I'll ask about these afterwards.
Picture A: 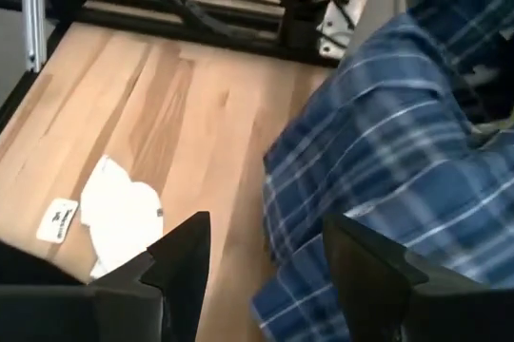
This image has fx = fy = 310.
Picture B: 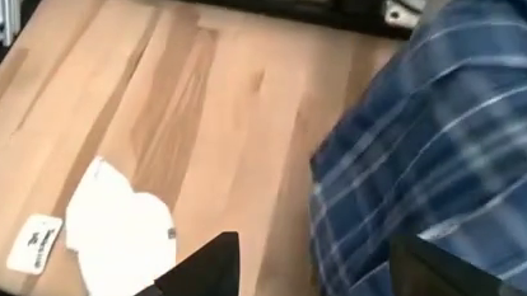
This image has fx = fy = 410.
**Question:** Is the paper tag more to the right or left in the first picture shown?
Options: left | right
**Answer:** left

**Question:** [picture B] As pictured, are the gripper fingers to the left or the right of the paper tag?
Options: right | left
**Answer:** right

